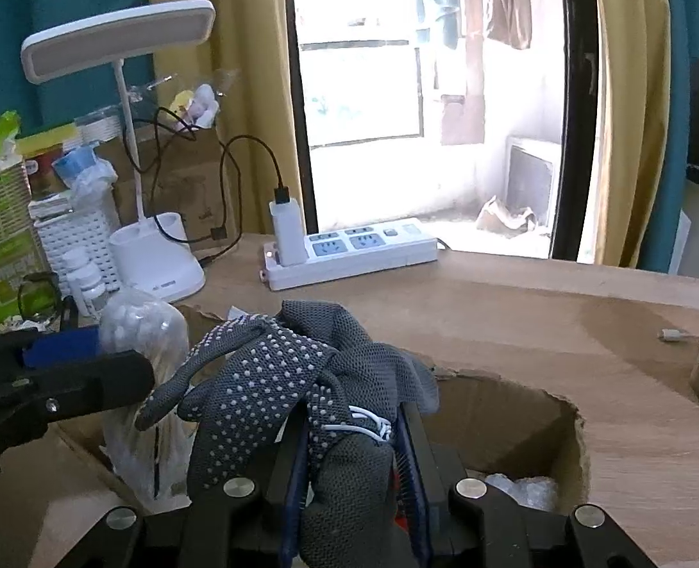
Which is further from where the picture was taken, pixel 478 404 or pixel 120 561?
pixel 478 404

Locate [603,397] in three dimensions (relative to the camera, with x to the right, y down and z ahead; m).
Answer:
(0.185, 0.080, 0.237)

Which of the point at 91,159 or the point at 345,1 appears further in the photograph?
the point at 345,1

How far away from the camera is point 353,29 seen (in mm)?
1833

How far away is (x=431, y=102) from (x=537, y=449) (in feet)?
7.690

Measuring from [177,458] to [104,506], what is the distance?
131mm

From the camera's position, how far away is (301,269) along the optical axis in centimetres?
40.2

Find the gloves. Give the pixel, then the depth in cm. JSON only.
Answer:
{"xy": [294, 376], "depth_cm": 10.7}

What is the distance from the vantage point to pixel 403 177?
2.345 meters

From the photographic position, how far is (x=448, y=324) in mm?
337

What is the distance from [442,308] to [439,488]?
29.1cm

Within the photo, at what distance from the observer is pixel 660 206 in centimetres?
74.6

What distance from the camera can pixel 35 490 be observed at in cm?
19.3

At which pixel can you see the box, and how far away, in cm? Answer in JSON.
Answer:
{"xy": [551, 402], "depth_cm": 16.5}

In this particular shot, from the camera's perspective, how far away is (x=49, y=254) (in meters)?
0.382

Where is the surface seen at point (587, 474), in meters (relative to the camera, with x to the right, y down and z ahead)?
(0.094, 0.074, 0.123)

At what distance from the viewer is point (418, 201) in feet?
7.973

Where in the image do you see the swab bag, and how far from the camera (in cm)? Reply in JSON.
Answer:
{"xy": [134, 456], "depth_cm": 13.3}

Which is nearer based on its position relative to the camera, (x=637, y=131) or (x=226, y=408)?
(x=226, y=408)

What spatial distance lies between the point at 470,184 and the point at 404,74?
82.4cm
